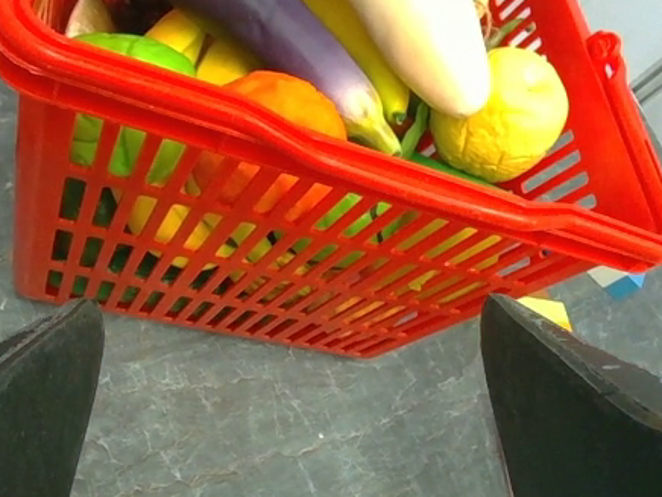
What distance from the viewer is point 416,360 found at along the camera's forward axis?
521 millimetres

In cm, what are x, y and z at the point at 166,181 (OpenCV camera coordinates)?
(-7.0, -2.8, 27.3)

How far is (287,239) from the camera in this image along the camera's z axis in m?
0.312

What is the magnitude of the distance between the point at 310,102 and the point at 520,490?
0.204m

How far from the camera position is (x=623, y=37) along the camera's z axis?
0.927 m

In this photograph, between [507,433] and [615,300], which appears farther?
[615,300]

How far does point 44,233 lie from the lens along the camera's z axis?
0.303 meters

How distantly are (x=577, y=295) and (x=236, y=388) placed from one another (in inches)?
15.37

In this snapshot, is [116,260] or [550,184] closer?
[116,260]

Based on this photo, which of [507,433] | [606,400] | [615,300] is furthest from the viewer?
[615,300]

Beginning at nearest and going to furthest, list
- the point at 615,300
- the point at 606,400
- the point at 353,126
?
the point at 606,400
the point at 353,126
the point at 615,300

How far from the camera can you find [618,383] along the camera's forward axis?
0.313ft

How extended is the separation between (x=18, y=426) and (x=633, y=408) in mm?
90

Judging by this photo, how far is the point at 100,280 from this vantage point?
0.354 m

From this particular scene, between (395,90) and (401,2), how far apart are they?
0.049 m

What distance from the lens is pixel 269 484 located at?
16.27 inches

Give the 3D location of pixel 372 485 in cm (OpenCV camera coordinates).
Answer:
(2.7, 16.0, 44.9)

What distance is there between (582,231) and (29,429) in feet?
0.798

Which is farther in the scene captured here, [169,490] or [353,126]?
[169,490]

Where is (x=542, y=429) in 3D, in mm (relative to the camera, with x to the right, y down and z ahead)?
(36, 31, 115)

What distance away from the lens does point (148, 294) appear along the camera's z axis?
0.370 m

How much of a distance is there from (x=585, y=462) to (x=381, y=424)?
38.9cm

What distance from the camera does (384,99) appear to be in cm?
36.0
